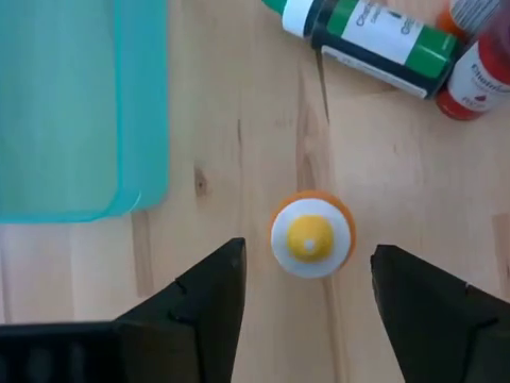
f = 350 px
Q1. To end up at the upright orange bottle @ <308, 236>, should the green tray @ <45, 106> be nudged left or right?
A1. Right

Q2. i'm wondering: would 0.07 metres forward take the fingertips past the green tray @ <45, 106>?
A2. No

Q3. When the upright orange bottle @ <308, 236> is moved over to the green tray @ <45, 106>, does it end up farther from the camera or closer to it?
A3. Farther

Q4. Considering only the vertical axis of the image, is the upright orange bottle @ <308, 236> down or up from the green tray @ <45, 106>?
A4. Down

